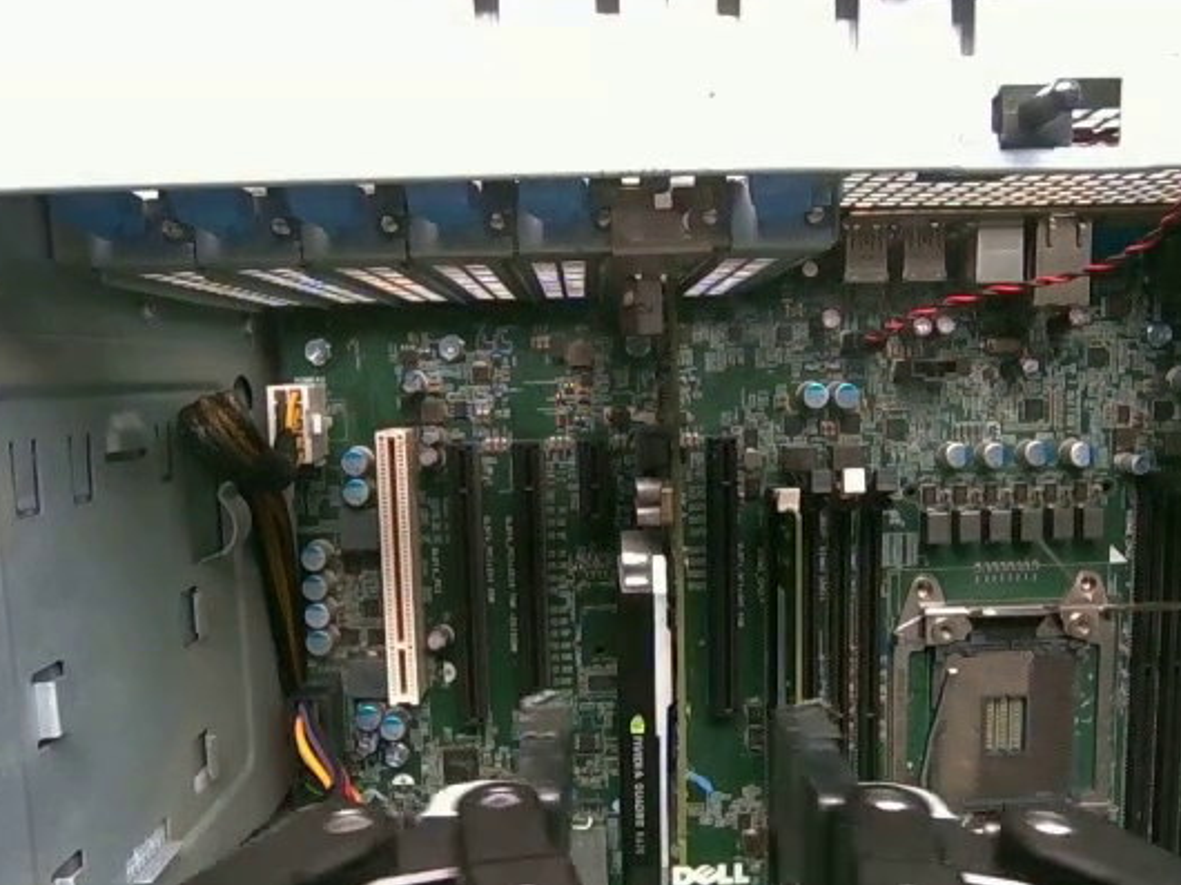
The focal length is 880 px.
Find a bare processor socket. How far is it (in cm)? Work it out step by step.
Location: (999, 712)
Opposite edges: (937, 720), (1072, 730)
Apparent span = sqrt((1072 - 937)^2 + (730 - 720)^2) = 135 px
True span ≈ 4.7 cm
Depth = focal length * true span / apparent span = 880 * 4.7 / 135 = 30.6 cm
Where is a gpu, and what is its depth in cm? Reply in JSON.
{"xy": [642, 779], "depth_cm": 22.1}
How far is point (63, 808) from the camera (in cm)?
16.6
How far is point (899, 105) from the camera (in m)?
0.128
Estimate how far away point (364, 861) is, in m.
0.092
